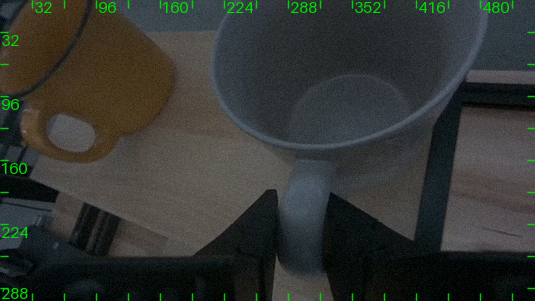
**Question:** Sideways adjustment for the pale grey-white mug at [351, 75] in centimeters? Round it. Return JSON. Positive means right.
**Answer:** {"right_cm": 4}

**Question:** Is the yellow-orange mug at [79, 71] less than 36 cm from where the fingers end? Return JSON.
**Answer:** {"answer": true}

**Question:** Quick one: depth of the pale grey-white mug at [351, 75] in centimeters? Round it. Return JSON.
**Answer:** {"answer_cm": 17}

